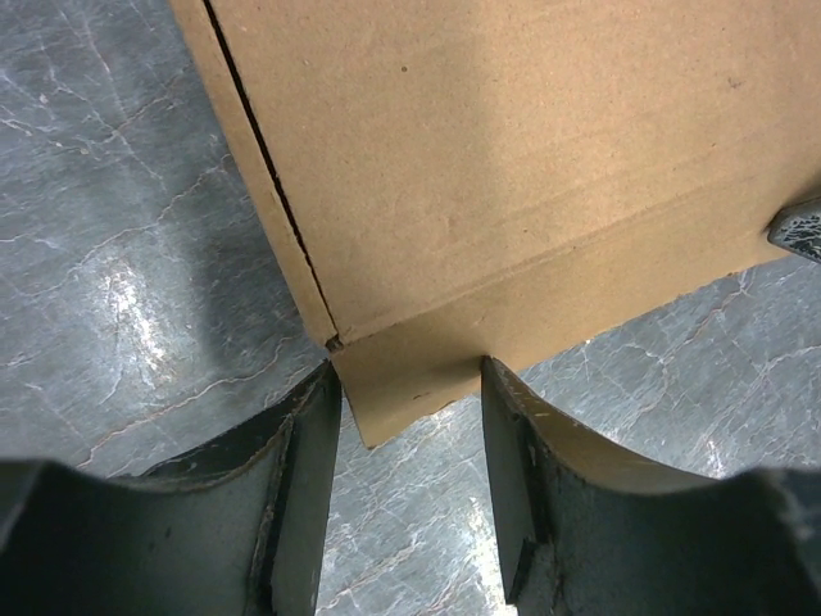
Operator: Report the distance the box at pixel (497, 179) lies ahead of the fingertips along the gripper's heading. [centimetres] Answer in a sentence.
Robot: Along the gripper's pointing direction, the box at pixel (497, 179) lies ahead of the fingertips by 1.9 cm.
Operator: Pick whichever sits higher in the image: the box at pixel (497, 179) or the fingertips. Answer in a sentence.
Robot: The box at pixel (497, 179) is higher in the image.
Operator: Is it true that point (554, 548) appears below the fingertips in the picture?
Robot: Yes.
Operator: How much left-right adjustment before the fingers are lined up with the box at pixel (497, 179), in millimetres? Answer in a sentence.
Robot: The side-to-side move that centers the gripper on the box at pixel (497, 179) is 21 mm to the right.
